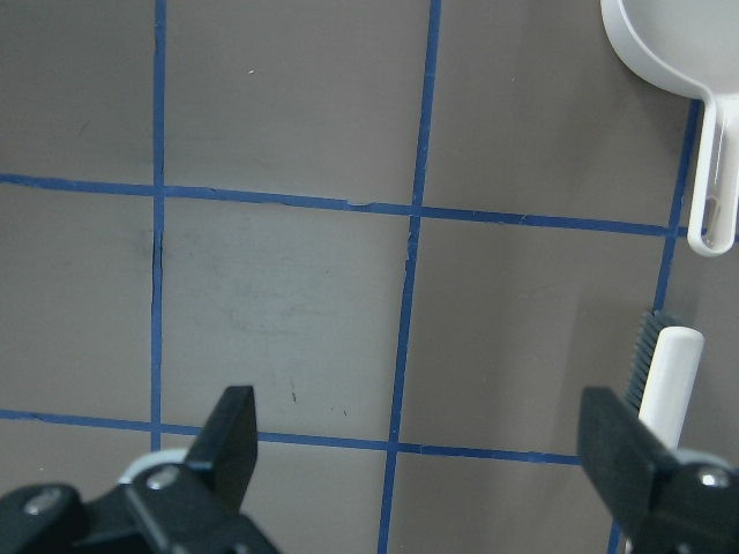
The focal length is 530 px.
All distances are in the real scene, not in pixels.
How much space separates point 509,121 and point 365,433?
32.3 cm

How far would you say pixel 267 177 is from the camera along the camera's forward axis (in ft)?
1.60

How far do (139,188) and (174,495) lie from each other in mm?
455

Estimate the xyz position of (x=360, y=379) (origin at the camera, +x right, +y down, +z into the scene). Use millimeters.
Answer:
(-13, 100, 514)

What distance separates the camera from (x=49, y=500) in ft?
0.30

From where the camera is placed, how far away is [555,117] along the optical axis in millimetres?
483

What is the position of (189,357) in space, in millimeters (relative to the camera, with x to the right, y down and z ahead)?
(-177, 78, 513)

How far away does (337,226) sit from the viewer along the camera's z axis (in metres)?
0.50

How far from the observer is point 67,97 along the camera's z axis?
0.48m

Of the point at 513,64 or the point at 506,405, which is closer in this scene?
the point at 513,64

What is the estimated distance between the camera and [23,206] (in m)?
0.50

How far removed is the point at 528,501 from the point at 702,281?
269 mm

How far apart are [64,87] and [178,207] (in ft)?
0.49

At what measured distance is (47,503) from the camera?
0.301ft

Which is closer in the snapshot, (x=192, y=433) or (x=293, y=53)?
(x=293, y=53)

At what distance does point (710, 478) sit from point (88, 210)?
525 mm

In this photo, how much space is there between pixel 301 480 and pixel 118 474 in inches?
7.18

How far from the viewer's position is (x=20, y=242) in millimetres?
503

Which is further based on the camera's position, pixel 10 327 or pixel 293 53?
pixel 10 327

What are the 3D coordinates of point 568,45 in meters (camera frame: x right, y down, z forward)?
(0.172, -0.204, 0.472)

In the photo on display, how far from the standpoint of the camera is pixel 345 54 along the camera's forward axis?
47.2cm
